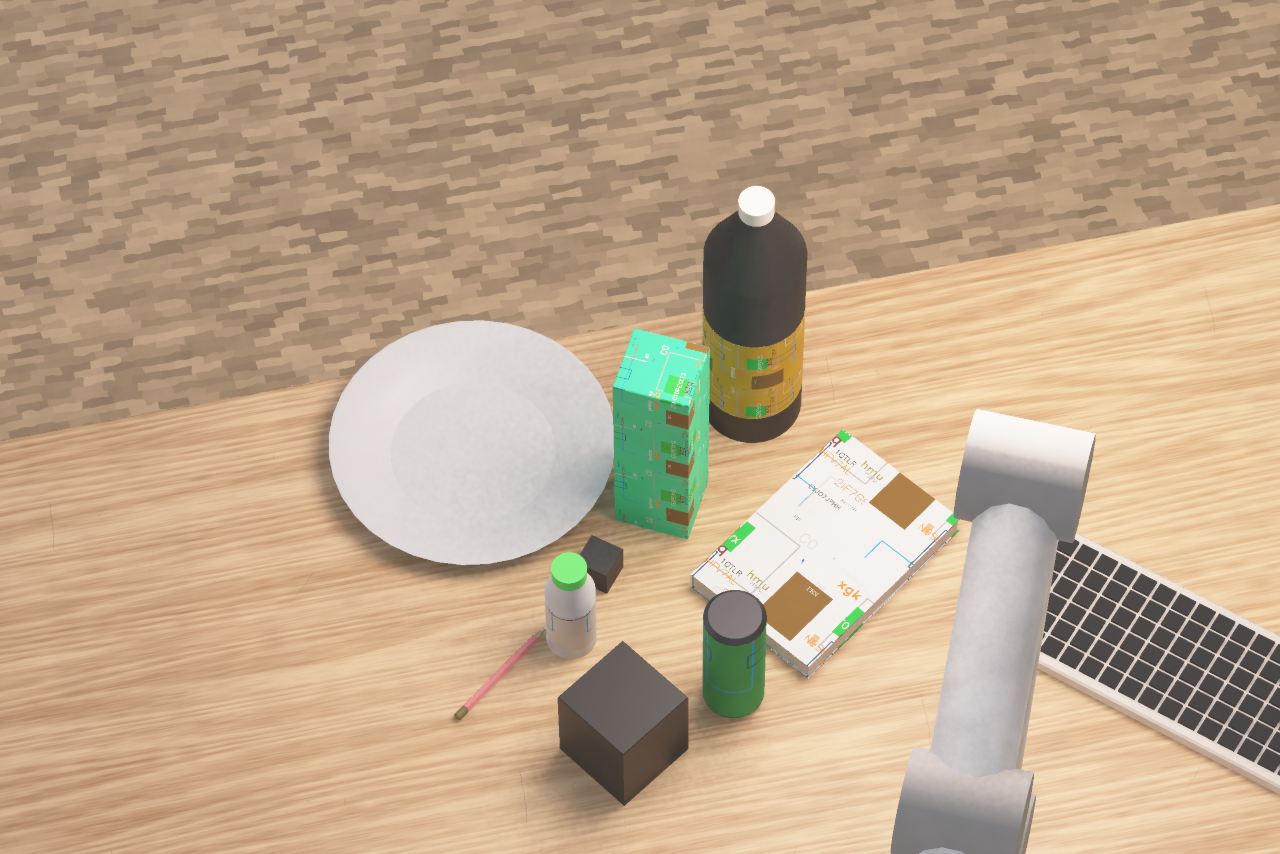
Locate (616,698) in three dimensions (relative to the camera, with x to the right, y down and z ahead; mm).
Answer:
(-20, 225, 3984)

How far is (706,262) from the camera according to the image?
4.041m

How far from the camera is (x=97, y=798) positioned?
13.259 ft

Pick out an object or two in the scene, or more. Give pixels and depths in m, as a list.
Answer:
- block [602,562]: 4.124 m
- box [623,723]: 3.972 m

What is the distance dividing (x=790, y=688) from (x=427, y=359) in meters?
0.454

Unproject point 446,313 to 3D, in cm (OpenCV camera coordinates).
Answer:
(-20.5, -12.0, 509.6)

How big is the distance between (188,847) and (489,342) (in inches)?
21.60

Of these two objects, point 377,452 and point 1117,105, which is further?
point 1117,105

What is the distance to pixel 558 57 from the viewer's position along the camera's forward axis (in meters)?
5.272

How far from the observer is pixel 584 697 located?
13.074 feet

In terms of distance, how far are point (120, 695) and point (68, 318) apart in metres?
1.072

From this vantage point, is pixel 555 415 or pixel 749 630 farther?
pixel 555 415

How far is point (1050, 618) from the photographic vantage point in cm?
410.8

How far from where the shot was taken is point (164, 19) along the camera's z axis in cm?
530.3

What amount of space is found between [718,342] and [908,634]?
0.981ft

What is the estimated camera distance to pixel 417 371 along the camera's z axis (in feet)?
13.947

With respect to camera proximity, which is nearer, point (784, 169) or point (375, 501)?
point (375, 501)

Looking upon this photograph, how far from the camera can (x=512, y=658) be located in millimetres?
4102
